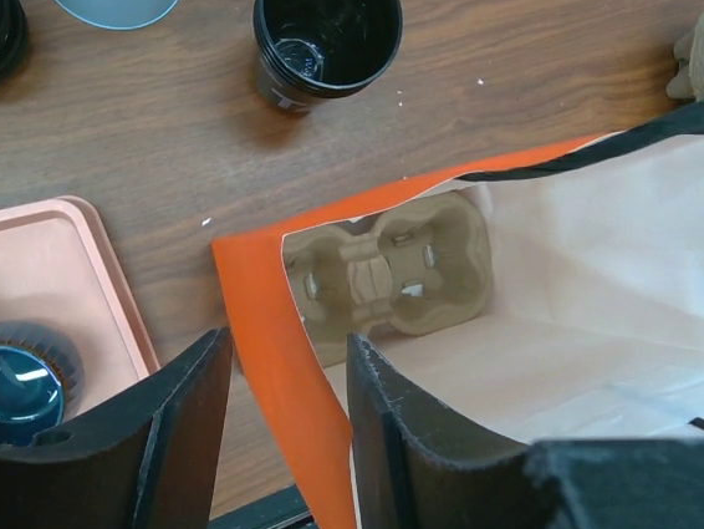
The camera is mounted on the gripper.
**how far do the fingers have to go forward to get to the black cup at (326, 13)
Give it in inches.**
11.0

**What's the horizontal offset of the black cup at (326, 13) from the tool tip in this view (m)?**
right 0.019

